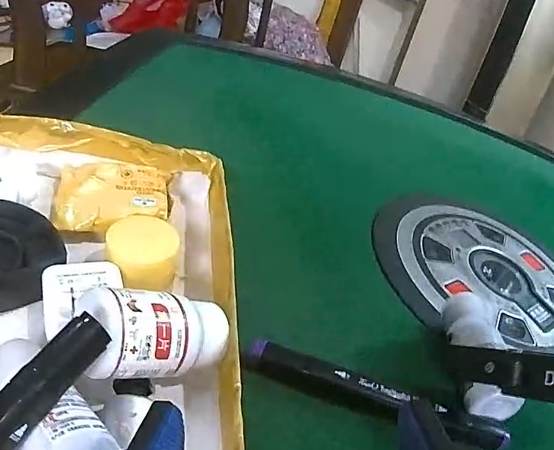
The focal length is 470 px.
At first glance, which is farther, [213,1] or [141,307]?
[213,1]

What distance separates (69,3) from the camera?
2.068 m

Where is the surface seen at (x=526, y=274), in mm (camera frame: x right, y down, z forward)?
(217, 38, 369)

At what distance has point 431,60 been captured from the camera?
217.6cm

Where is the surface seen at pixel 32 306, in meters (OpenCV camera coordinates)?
(-0.125, 0.038, 0.215)

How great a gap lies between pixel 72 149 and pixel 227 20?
132.6 centimetres

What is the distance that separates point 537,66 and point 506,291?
6.015ft

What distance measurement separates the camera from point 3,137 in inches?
10.80

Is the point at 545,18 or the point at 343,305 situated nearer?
the point at 343,305

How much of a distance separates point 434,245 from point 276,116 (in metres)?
0.228

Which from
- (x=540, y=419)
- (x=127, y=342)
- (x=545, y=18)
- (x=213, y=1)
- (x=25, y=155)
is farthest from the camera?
(x=213, y=1)

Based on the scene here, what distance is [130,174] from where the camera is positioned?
281 millimetres

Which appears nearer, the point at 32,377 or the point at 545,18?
the point at 32,377

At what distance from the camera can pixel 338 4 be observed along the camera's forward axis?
200.8 centimetres

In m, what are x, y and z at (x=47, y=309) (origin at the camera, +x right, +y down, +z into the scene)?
(-0.103, 0.035, 0.191)

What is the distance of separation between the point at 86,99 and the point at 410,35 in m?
1.912

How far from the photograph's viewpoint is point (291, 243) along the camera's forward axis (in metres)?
0.321

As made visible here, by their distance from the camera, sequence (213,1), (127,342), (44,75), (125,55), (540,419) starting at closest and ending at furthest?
(127,342) → (540,419) → (125,55) → (44,75) → (213,1)

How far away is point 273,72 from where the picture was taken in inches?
24.75

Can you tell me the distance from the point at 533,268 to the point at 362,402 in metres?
0.255

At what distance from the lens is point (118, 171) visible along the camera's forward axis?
11.05 inches

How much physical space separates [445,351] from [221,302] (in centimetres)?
14.5

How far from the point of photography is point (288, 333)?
253mm
